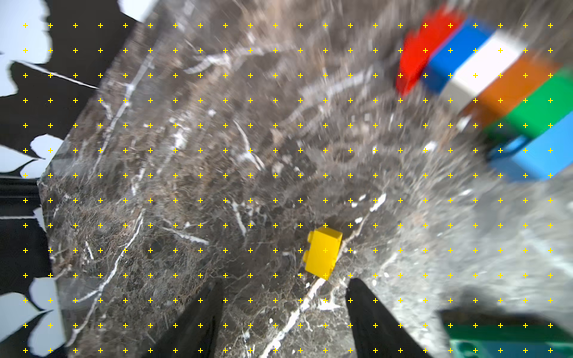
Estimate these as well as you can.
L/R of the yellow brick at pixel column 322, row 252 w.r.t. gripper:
right
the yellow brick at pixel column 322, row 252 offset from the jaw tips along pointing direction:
5.4cm
